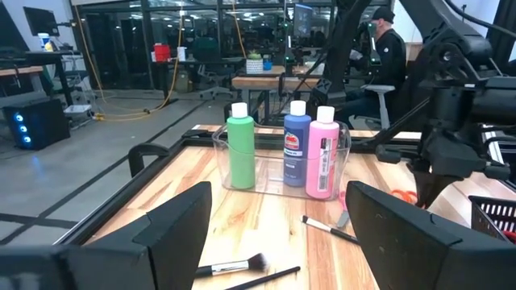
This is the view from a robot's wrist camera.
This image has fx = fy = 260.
does the gripper need to shift right to line up with the blue bottle at <298, 121>
(yes/no)
=> yes
Given the gripper's current pointing direction, how far ahead of the fingertips is the green bottle at <240, 122>?
=> 14 inches
sideways move needed to align with the pink bottle at <323, 136>?
=> 4 inches to the right
Which side of the fingers is the green bottle at <240, 122> on, and how far over?
=> 2 inches to the left
Does the TCP fall short of the pink bottle at <323, 136> after 6 inches along its heading? (yes/no)
=> yes
